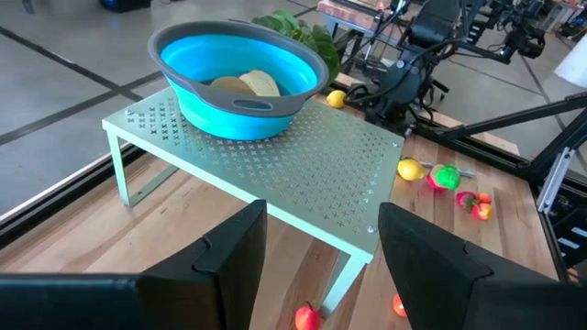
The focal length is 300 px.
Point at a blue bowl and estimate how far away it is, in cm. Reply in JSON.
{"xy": [203, 50], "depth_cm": 39.0}
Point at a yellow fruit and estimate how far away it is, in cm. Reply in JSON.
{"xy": [335, 97], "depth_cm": 74.7}
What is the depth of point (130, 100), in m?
1.976
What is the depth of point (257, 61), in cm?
41.5
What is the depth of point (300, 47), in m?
0.392
